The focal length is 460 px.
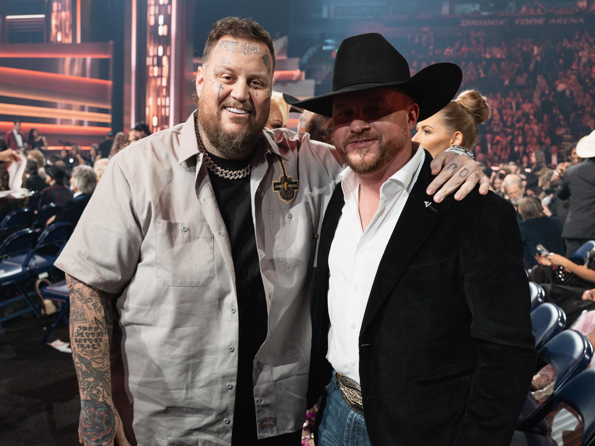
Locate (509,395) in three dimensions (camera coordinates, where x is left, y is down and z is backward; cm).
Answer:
(-57, 47, -126)

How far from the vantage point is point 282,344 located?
1.66m

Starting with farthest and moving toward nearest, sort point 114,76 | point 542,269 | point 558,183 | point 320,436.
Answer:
point 114,76, point 558,183, point 542,269, point 320,436

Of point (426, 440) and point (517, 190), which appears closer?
point (426, 440)

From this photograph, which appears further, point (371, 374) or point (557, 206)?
point (557, 206)

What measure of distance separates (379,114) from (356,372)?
0.84 meters

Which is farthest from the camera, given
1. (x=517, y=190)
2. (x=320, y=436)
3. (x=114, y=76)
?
(x=114, y=76)

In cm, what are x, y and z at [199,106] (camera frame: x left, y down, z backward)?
(34, -41, -163)

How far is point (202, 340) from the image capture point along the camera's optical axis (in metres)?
1.55

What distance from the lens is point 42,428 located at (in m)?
3.13

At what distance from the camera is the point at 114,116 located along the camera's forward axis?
15356mm

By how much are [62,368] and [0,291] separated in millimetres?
2383

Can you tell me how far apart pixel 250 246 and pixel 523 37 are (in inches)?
739

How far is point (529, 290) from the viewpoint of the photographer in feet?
4.11

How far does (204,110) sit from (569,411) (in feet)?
9.68

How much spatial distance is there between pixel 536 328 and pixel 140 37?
15.6m

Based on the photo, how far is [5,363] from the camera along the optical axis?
13.2ft

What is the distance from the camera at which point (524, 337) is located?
4.09 ft

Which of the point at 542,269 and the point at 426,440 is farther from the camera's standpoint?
the point at 542,269

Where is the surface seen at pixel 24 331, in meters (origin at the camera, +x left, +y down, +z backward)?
(2.80, 1.11, -4.70)

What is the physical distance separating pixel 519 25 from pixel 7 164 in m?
17.3

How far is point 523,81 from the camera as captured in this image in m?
17.0

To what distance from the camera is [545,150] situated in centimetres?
1615
